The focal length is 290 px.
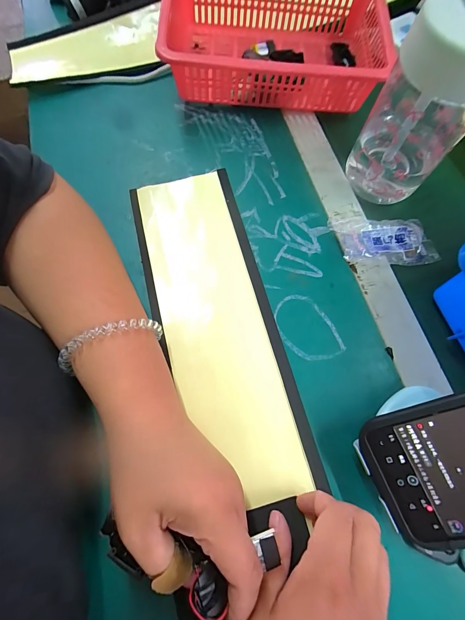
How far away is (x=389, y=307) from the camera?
0.276 meters

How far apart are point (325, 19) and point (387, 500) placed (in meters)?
0.565

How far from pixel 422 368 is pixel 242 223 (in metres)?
0.218

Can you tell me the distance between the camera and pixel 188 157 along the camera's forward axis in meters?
0.328

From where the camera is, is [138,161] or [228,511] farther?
[138,161]

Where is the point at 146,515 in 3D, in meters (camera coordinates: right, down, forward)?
(-0.048, 0.115, 0.161)

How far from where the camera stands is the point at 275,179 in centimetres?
32.1

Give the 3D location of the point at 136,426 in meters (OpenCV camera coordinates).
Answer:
(-0.061, 0.073, 0.181)

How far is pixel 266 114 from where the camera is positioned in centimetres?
35.6

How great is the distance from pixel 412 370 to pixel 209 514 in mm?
206

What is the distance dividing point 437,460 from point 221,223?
10.64 inches

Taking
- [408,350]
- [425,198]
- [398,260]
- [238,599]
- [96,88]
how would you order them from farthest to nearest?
1. [96,88]
2. [425,198]
3. [398,260]
4. [408,350]
5. [238,599]

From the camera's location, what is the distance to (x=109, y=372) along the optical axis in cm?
19.3

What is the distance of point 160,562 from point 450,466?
0.610 ft

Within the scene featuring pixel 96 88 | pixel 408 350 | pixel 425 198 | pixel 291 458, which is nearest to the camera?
pixel 291 458

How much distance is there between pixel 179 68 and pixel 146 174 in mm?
109

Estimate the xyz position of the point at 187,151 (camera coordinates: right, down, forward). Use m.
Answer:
(-0.052, -0.182, 0.331)

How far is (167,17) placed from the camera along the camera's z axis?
0.397 metres

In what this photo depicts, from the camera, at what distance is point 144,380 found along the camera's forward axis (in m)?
0.201

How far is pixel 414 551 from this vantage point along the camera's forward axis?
0.212m

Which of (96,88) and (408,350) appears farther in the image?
(96,88)

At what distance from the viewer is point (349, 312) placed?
272 mm
